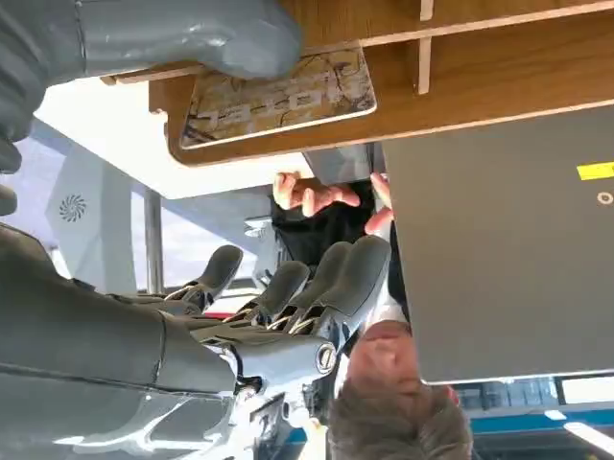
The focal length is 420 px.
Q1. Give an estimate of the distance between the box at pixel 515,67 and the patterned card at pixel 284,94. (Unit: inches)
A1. Just about 3.4 inches.

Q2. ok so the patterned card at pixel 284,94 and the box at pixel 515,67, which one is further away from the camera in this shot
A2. Probably the box.

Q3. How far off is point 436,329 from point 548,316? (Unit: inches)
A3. I get 2.9 inches.

